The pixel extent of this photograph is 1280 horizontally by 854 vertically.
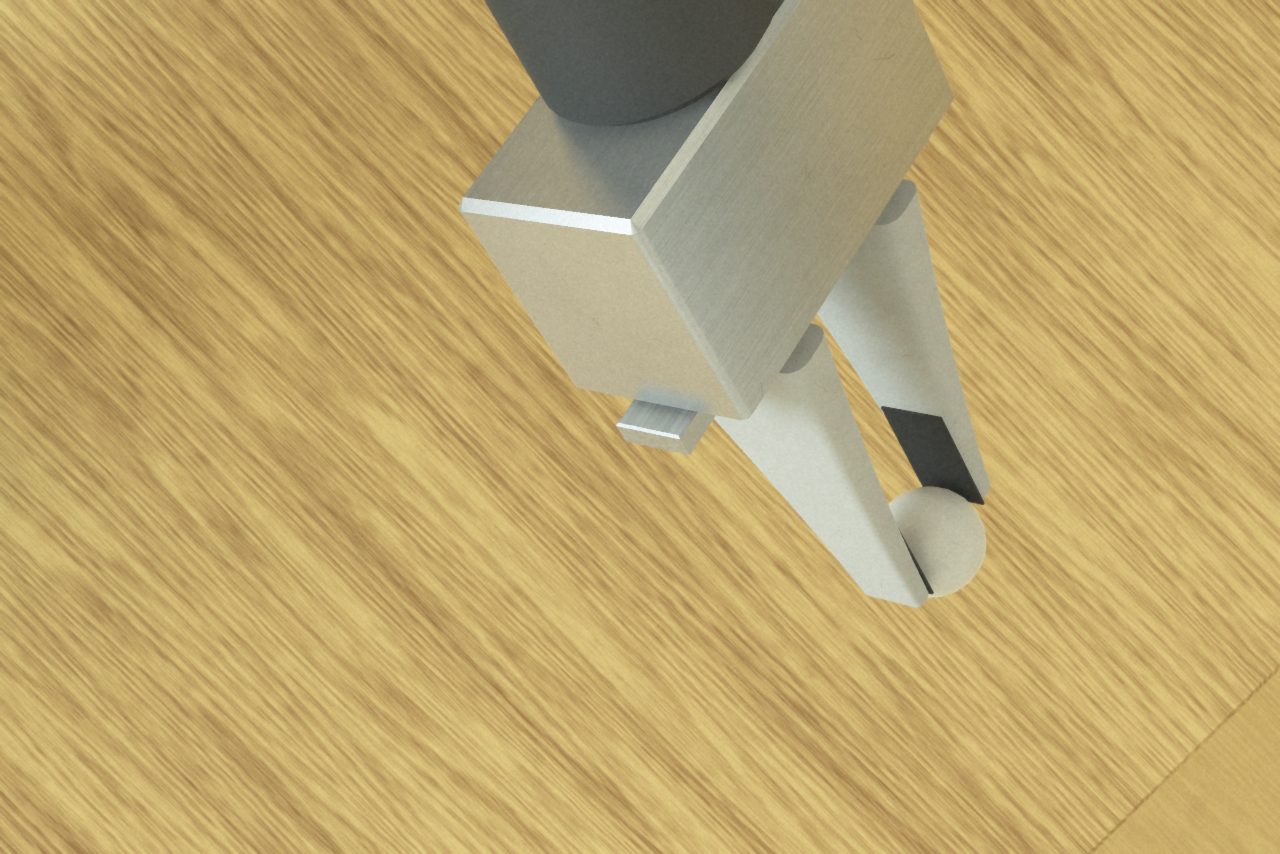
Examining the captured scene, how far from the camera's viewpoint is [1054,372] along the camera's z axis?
86.1cm

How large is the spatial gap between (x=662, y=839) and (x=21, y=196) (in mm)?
351

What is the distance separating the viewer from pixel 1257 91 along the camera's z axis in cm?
85.9

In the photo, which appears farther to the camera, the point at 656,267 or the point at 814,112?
the point at 814,112

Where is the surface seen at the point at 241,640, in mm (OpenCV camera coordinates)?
(-154, 83, 863)

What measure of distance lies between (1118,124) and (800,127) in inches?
18.13

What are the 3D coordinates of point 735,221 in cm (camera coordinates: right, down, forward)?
(1.8, -3.9, 41.8)

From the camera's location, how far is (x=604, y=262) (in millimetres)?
411

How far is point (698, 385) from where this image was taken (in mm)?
430

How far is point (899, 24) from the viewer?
449 mm

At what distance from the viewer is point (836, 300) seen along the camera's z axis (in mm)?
497

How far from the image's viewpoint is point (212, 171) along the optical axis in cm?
86.0

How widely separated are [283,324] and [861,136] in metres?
0.45

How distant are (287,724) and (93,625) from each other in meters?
0.08

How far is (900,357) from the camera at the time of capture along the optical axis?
1.647 feet

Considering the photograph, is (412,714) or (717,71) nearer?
(717,71)

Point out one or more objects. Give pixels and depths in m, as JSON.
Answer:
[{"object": "ball", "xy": [941, 536], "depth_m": 0.521}]

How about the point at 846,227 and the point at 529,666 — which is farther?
the point at 529,666
